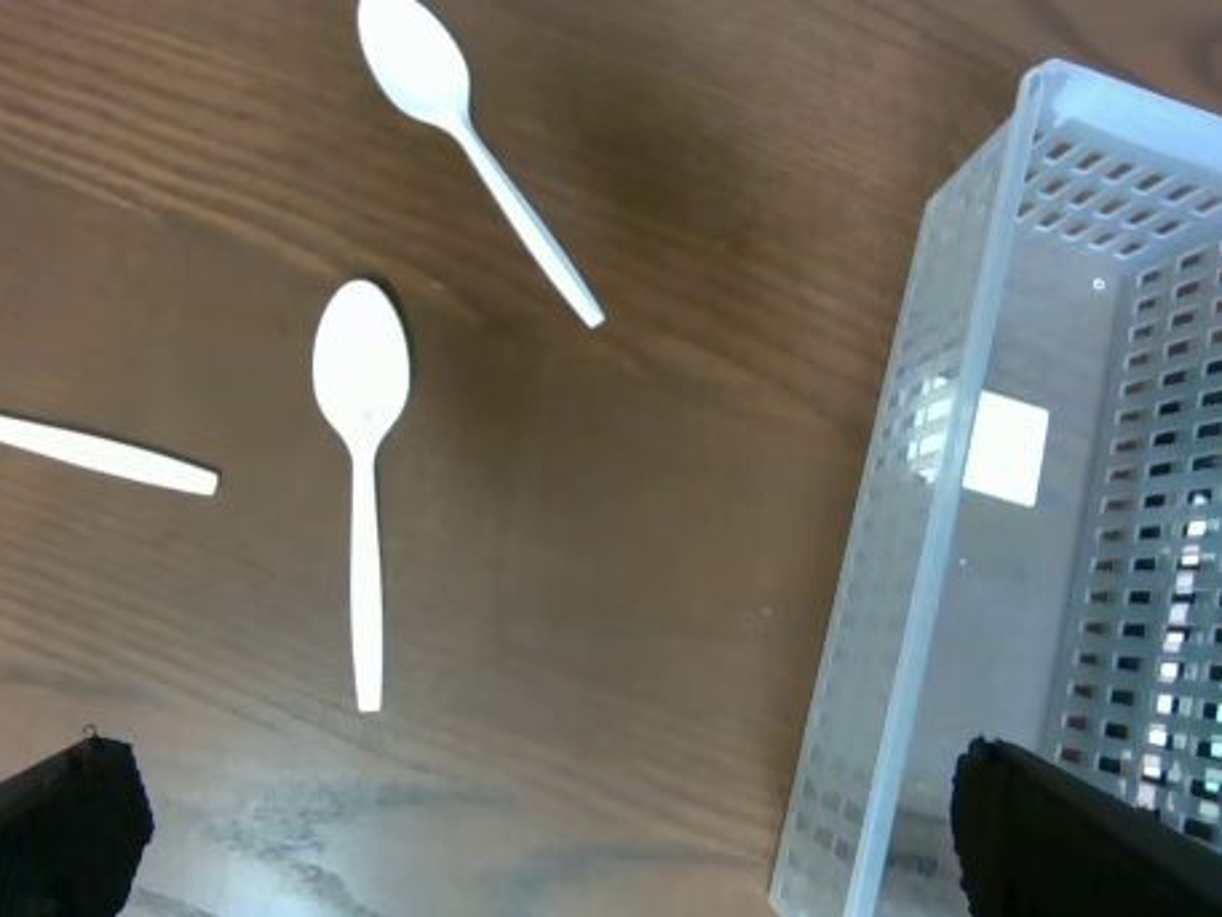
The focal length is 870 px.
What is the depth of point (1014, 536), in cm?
37.8
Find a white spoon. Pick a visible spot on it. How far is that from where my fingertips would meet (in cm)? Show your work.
Where the fingertips would meet: at (530, 790), depth ≈ 9.5 cm
White spoon: at (362, 370), depth ≈ 35.0 cm
Ahead = object depth − fingertip depth = 35.0 − 9.5 = 25.5 cm
Right of the fingertips ≈ -7.0 cm
Down from the fingertips ≈ -7.9 cm
Distance = √(ahead² + right² + down²) = √(25.5² + (-7.0)² + (-7.9)²) = 27.6 cm
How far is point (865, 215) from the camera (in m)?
0.393
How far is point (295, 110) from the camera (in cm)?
36.8
